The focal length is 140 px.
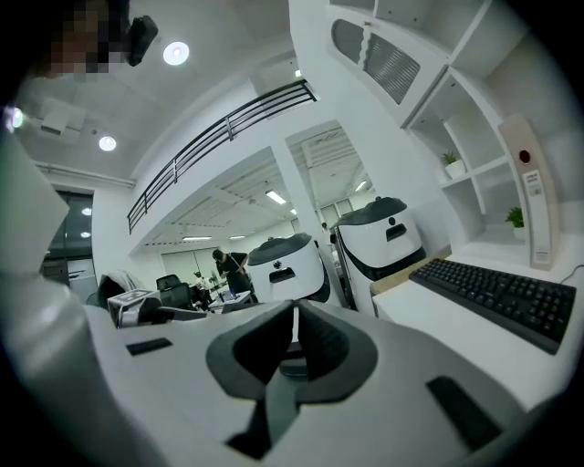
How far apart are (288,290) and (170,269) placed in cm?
546.0

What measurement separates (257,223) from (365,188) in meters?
4.500

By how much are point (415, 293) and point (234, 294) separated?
2.410 meters

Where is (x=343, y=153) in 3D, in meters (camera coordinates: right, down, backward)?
(1.106, -1.834, -2.795)

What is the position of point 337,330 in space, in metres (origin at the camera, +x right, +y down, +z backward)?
(0.022, 0.052, -0.063)

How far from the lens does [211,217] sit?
12.144 ft

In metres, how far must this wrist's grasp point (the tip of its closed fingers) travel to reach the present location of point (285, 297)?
0.820

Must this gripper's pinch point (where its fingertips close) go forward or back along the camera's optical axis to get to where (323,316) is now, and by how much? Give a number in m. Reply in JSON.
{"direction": "back", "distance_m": 0.029}

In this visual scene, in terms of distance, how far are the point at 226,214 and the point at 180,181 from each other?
1.930 metres

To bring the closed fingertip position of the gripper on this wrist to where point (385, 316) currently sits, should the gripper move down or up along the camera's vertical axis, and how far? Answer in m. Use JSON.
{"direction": "down", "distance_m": 0.167}

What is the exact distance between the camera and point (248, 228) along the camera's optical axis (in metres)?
5.178

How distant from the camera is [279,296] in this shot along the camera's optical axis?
84.7cm

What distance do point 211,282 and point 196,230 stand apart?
81.89 inches

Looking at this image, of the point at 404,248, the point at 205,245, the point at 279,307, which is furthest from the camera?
the point at 205,245

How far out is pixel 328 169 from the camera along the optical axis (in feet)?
11.011

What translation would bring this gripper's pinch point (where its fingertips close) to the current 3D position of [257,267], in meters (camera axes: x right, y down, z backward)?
(-0.243, 0.174, -0.783)

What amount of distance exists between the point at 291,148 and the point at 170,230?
154.57 inches

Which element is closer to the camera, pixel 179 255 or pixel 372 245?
pixel 372 245

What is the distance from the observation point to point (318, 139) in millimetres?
2141

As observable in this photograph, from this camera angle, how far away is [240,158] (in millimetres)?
1797

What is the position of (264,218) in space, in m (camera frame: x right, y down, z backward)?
(-1.182, -0.586, -5.159)

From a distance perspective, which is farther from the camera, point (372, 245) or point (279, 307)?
point (372, 245)

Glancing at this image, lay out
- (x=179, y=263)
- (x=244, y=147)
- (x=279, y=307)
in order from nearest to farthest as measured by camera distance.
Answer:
(x=279, y=307)
(x=244, y=147)
(x=179, y=263)

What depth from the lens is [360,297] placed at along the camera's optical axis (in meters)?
0.938

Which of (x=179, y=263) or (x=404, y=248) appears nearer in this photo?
(x=404, y=248)

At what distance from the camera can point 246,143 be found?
1.766 m

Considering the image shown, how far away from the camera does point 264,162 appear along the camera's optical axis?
89.67 inches
